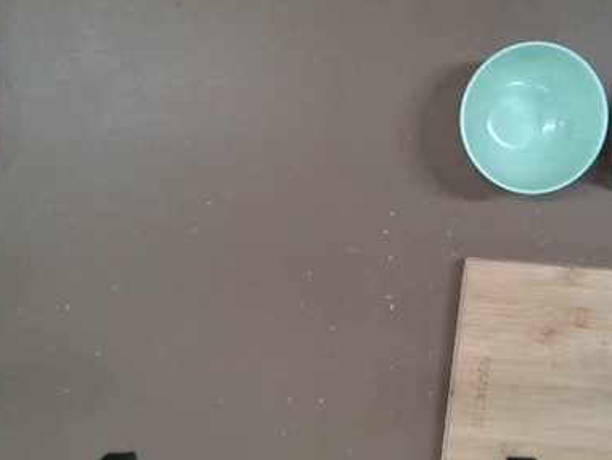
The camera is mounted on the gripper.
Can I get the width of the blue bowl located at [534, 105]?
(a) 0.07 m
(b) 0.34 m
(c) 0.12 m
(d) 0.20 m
(c) 0.12 m

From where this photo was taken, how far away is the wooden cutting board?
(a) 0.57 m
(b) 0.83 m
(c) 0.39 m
(a) 0.57 m

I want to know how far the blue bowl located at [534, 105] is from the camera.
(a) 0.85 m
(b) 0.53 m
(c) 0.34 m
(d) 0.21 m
(b) 0.53 m

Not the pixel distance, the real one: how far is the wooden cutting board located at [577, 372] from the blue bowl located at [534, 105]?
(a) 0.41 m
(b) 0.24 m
(b) 0.24 m

